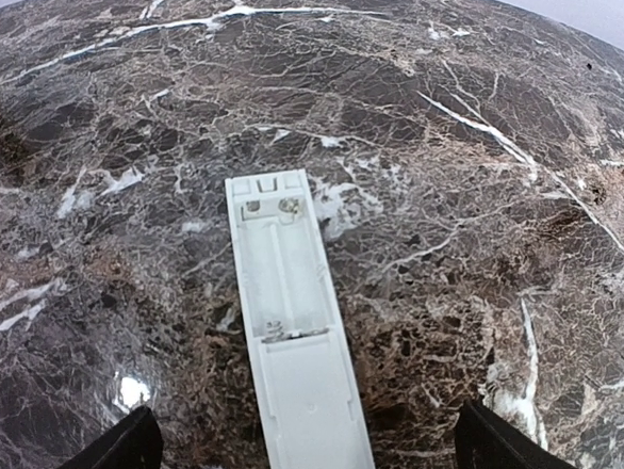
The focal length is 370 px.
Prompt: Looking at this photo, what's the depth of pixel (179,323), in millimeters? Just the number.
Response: 123

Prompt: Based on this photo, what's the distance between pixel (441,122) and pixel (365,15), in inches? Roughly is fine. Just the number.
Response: 4

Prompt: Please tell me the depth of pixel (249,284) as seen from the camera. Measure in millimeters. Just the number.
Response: 111

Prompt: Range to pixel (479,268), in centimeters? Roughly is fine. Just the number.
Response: 15

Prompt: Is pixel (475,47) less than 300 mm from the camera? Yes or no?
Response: Yes

